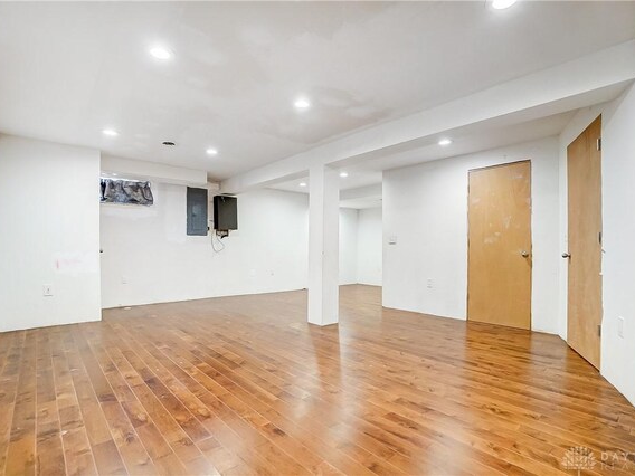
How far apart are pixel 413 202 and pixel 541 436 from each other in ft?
13.2

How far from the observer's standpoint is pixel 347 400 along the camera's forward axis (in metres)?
2.24

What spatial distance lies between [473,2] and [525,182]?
3.12m

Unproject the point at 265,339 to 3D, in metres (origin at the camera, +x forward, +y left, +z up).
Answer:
(3.77, 0.59, -1.17)

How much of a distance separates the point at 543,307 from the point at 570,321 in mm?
588

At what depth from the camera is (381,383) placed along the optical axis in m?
2.50

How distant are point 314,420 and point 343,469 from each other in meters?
0.47

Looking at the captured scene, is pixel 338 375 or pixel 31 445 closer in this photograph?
pixel 31 445

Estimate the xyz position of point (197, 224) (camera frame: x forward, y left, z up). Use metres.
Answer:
(6.67, 2.42, 0.28)

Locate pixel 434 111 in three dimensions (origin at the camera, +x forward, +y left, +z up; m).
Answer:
(3.09, -1.13, 1.22)

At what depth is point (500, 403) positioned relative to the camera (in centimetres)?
214

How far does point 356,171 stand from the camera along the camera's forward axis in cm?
583

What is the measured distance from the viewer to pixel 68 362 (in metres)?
3.08

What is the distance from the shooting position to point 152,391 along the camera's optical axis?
8.01ft

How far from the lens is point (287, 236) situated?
8109mm

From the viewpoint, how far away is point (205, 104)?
3.19 m

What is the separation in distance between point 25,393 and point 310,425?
215cm

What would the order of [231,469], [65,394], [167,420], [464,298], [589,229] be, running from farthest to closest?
[464,298], [589,229], [65,394], [167,420], [231,469]

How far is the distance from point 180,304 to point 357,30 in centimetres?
549

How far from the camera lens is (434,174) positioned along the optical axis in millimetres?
5124

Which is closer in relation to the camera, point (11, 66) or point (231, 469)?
point (231, 469)

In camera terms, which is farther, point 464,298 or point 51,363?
point 464,298

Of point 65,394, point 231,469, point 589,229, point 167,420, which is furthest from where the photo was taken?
point 589,229
